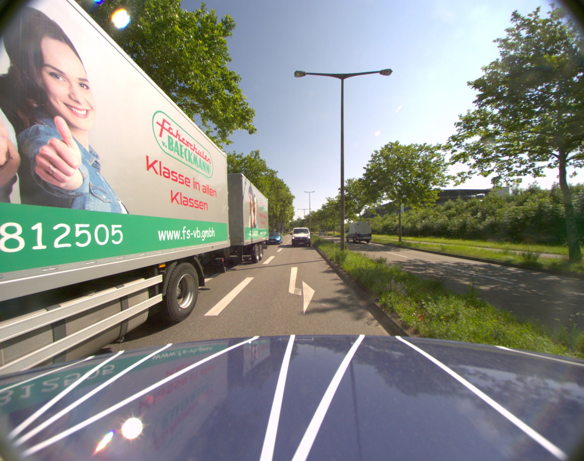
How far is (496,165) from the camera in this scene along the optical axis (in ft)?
37.3

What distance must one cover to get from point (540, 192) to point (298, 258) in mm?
27866

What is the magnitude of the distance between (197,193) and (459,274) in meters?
9.63

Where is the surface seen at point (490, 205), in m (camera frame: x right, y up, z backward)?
(25.52, 3.51, -26.54)

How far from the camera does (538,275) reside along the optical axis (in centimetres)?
795

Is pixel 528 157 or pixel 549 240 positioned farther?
pixel 549 240

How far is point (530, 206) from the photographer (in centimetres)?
1969

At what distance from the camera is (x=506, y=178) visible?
1138 centimetres

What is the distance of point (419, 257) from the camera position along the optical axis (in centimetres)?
1285

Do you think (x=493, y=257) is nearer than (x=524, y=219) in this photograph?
Yes

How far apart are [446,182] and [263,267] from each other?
21.6 meters

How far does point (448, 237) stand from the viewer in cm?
3036

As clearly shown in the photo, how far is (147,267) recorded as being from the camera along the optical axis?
108 inches

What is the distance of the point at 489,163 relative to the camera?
37.1 ft

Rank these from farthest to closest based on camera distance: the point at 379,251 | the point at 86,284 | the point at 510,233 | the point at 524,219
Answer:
1. the point at 510,233
2. the point at 524,219
3. the point at 379,251
4. the point at 86,284

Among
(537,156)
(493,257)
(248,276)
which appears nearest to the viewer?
(248,276)

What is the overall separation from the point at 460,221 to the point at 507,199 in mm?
6262

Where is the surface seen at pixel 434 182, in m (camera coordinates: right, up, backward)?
(15.08, 5.37, -21.88)

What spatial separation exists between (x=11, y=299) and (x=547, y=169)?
1831 centimetres

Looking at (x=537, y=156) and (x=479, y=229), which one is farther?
(x=479, y=229)

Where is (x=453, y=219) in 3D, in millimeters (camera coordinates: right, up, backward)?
(25094, 2097, -32095)

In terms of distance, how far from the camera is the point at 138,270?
8.49ft

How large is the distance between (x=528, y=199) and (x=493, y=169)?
20.0 m
